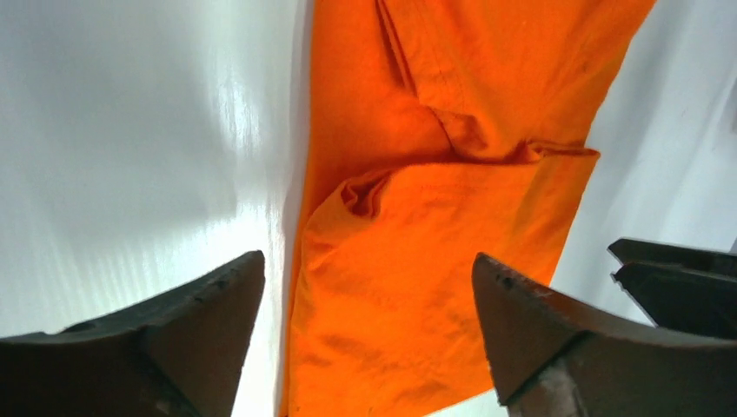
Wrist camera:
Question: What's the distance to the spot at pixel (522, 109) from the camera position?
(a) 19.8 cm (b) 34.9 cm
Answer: a

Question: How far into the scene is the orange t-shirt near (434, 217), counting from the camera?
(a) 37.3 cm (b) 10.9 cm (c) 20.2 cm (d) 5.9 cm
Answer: c

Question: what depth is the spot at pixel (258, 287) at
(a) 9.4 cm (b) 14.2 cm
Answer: b

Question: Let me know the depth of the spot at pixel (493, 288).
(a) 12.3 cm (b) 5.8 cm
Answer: a

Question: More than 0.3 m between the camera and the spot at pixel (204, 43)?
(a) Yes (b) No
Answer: b

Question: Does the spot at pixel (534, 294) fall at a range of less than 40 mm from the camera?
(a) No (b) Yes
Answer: a

